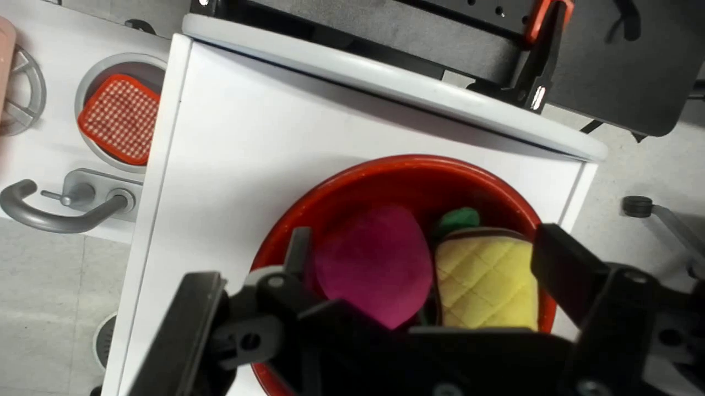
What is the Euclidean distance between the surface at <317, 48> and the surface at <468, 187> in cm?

9.8

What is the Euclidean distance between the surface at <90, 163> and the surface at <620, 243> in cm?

140.4

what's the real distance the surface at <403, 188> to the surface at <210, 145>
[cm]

10.8

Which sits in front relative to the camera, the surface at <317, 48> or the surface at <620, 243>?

surface at <317, 48>

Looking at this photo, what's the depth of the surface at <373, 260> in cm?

19.2

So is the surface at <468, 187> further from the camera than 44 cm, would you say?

No.

